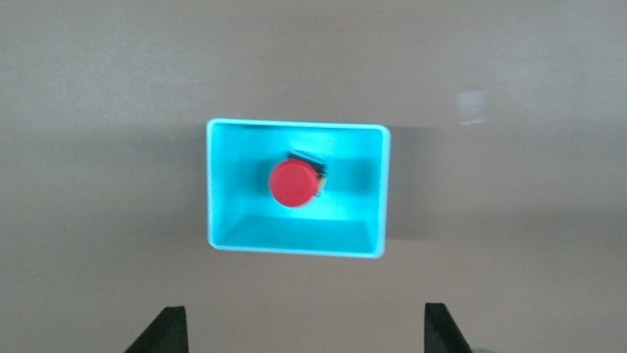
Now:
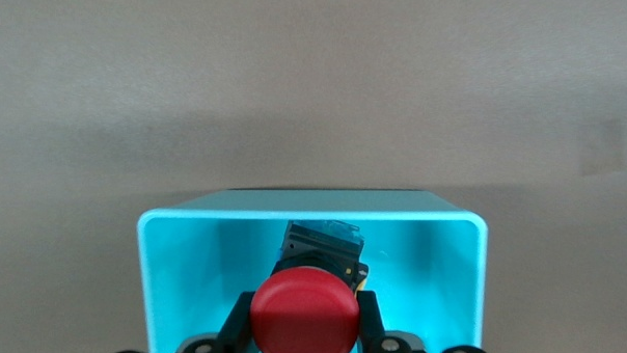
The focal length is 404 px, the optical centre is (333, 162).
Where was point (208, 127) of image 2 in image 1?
[240, 84]
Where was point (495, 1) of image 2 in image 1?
[411, 16]
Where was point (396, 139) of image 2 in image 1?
[352, 96]
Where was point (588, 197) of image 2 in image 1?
[465, 135]
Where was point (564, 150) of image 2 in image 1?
[451, 105]
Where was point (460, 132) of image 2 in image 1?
[390, 93]
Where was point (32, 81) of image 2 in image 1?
[135, 53]
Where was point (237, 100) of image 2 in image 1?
[258, 68]
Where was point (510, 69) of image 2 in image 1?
[419, 56]
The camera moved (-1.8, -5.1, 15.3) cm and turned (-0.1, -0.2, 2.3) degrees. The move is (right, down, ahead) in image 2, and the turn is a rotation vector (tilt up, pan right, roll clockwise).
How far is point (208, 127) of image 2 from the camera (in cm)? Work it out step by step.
Same point in image 1: (240, 84)
Lens distortion: small
Corrected for the turn = (240, 84) rotated by (0.1, 0.2, -2.3) degrees = (238, 87)
Disparity in y = 87 - 127 = -40 px
Pixels from centre = 87 - 162 = -75 px
Depth = (focal length * move down - pixels from centre * move ahead) / disparity = (404 * (-5.1) - (-75) * 15.3) / (-40) = (-2060.4 - (-1147.5)) / (-40) = -912.9 / (-40) = 22.8 cm
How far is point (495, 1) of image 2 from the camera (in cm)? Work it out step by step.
Same point in image 1: (411, 16)
Lens distortion: small
Corrected for the turn = (411, 16) rotated by (0.1, 0.2, -2.3) degrees = (407, 12)
Disparity in x = 407 - 495 = -88 px
Pixels from centre = 407 - 333 = 74 px
Depth = (focal length * move right - pixels from centre * move ahead) / disparity = (404 * (-1.8) - 74 * 15.3) / (-88) = (-727.2 - 1132.2) / (-88) = -1859.4 / (-88) = 21.1 cm
